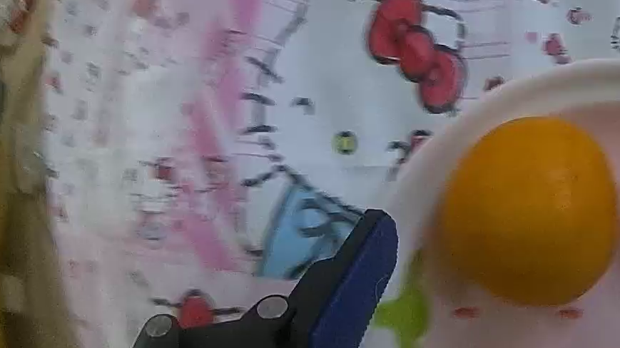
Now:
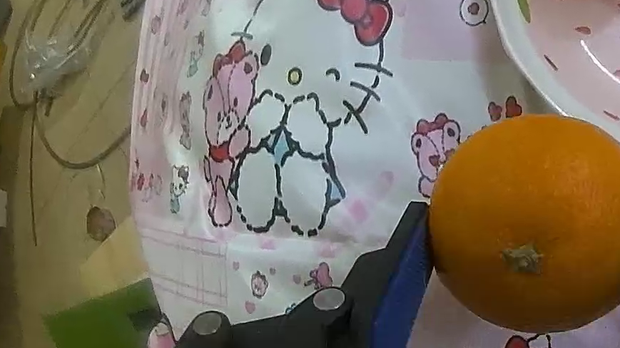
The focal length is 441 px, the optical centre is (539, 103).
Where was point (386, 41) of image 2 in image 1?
out of view
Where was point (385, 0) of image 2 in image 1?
out of view
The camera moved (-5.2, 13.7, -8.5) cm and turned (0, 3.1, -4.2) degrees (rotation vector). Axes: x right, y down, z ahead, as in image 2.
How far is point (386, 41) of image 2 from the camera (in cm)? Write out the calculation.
Match in image 1: out of view, so can't triangulate
Depth ≈ 19.7 cm
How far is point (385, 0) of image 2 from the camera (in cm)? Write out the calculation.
Match in image 1: out of view, so can't triangulate
Depth ≈ 20.2 cm
